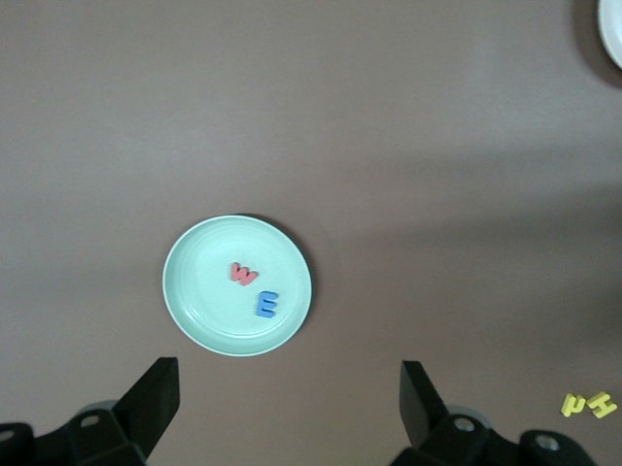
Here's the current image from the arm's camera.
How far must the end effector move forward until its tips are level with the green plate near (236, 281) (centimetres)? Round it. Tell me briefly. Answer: About 35 cm.
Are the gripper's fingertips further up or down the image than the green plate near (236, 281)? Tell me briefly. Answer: In the image, the gripper's fingertips appear further down.
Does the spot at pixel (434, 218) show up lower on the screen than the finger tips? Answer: No.
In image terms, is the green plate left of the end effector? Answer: yes
